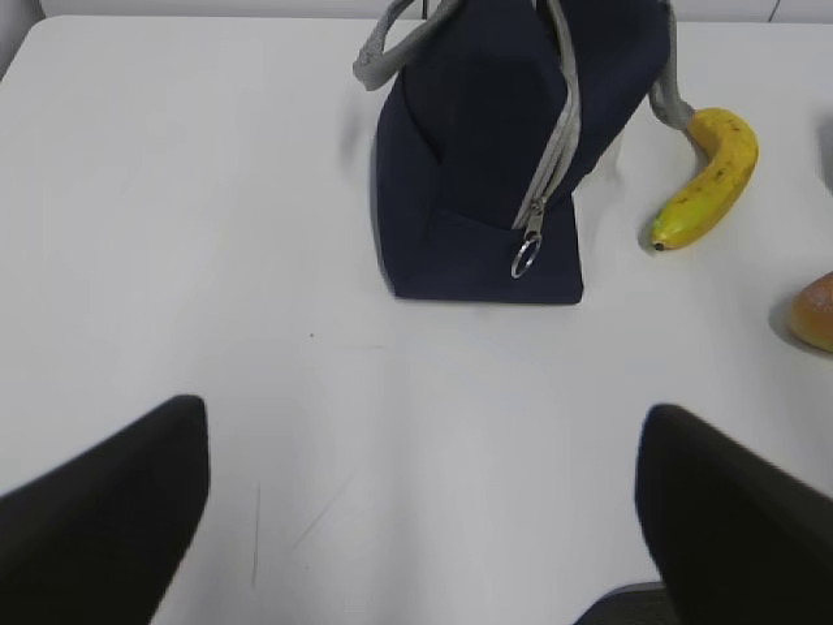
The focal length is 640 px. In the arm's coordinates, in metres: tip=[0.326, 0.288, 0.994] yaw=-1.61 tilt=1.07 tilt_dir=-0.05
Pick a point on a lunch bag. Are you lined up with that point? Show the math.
Lunch bag: at (501, 145)
Going straight down, the gripper lands: below the picture
Offset right in the picture ≈ 0.045 m
Offset up in the picture ≈ 0.246 m
Picture right, in the arm's axes = (cos(yaw), sin(yaw)) = (cos(-1.61), sin(-1.61)) = (-0.039, -0.999)
Picture up, in the arm's axes = (-sin(yaw), cos(yaw)) = (0.999, -0.039)
Move = offset right · picture right + offset up · picture up = 0.045 · (-0.039, -0.999) + 0.246 · (0.999, -0.039) = (0.244, -0.055) m
Target = tip + move = (0.326, 0.288) + (0.244, -0.055) = (0.570, 0.233) m
Length of the move = √(0.244² + (-0.055)²) = 0.250 m
Lined up (within 0.02 m)? 0.250 ≥ 0.02, so no
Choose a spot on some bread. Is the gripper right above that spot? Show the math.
Bread: at (814, 311)
Going straight down, the gripper lands: below the picture
Offset right in the picture ≈ 0.270 m
Offset up in the picture ≈ 0.223 m
Picture right, in the arm's axes = (cos(yaw), sin(yaw)) = (cos(-1.61), sin(-1.61)) = (-0.039, -0.999)
Picture up, in the arm's axes = (-sin(yaw), cos(yaw)) = (0.999, -0.039)
Move = offset right · picture right + offset up · picture up = 0.270 · (-0.039, -0.999) + 0.223 · (0.999, -0.039) = (0.212, -0.278) m
Target = tip + move = (0.326, 0.288) + (0.212, -0.278) = (0.538, 0.010) m
Length of the move = √(0.212² + (-0.278)²) = 0.350 m
Lined up (within 0.02 m)? 0.350 ≥ 0.02, so no
